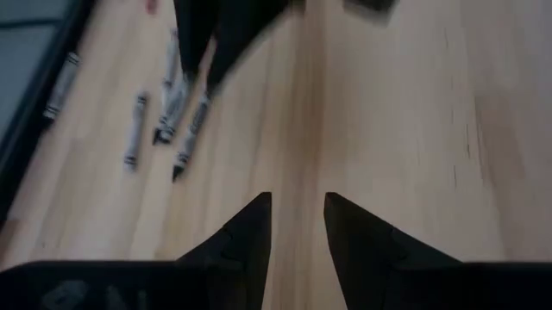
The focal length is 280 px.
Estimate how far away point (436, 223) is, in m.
0.179
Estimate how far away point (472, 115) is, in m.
0.199
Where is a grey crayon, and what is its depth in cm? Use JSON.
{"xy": [131, 154], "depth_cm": 23.8}
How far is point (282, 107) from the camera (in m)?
0.232
